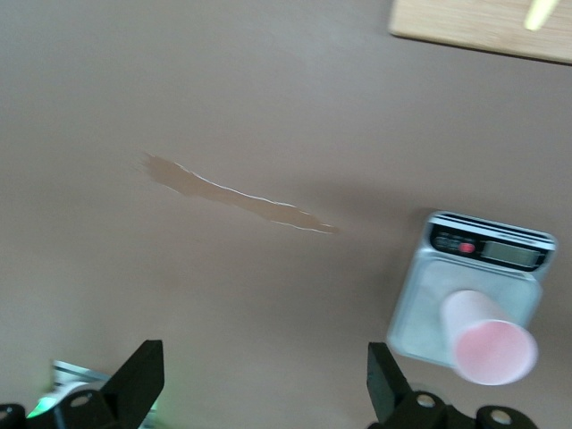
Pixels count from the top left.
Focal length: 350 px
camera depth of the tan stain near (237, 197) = 466 mm
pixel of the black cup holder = black cup holder not visible
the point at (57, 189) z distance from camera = 514 mm
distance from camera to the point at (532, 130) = 379 mm
